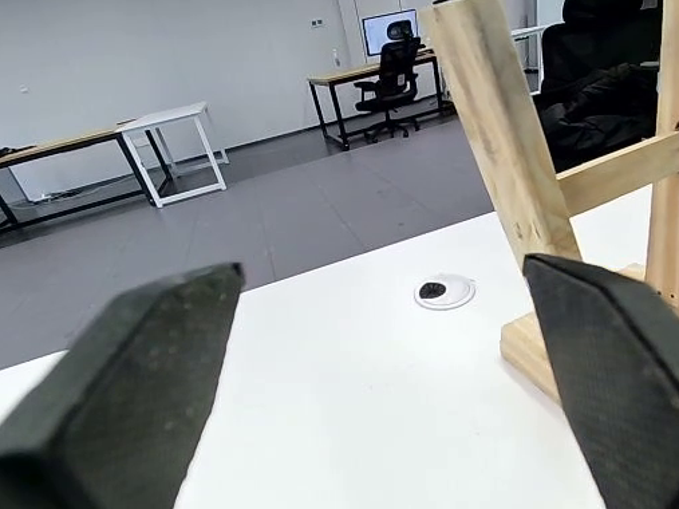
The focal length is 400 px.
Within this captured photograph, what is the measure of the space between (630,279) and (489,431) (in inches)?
8.96

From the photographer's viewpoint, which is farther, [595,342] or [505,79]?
[505,79]

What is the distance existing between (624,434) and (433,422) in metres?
0.24

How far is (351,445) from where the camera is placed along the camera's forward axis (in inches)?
10.99

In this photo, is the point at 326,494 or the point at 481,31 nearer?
the point at 481,31

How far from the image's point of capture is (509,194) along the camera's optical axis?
0.21 metres

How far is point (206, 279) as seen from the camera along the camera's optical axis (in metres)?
0.08

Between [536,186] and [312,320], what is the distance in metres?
0.27

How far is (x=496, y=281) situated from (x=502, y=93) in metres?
0.26

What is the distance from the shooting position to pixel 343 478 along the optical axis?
260 millimetres

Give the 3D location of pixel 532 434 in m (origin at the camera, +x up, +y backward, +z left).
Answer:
(-0.115, -0.253, -0.123)

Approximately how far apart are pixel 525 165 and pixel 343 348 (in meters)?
0.24

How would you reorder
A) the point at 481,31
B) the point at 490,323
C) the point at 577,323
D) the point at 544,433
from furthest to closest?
1. the point at 490,323
2. the point at 544,433
3. the point at 481,31
4. the point at 577,323

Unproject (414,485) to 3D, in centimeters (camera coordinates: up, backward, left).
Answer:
(-14.0, -24.4, -4.5)

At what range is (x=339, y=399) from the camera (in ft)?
1.04

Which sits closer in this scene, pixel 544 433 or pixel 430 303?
pixel 544 433

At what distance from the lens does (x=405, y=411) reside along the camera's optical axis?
0.29 metres

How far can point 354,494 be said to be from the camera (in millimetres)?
249

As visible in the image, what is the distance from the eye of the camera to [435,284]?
421mm

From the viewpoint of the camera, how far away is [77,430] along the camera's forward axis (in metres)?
0.05

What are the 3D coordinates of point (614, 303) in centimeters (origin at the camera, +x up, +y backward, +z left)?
(-0.8, -6.4, -4.4)

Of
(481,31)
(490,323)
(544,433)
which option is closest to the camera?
(481,31)

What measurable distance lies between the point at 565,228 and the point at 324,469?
0.21 m
